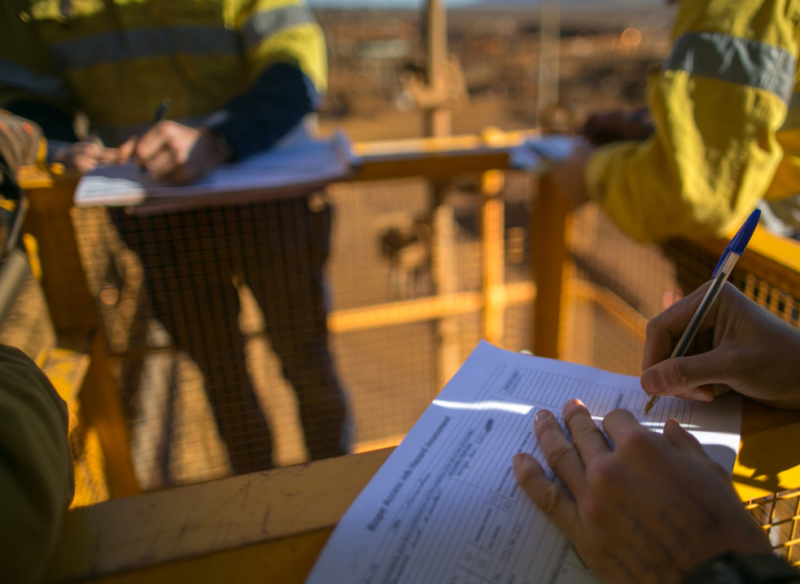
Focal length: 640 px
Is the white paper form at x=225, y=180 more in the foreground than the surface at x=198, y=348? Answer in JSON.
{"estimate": true}
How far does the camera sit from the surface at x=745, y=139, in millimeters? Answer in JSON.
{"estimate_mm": 718}
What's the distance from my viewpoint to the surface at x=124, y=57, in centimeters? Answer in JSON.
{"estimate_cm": 95.7}
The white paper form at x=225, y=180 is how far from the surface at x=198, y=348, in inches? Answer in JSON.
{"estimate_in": 14.7}
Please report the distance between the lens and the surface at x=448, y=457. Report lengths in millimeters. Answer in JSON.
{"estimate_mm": 480}
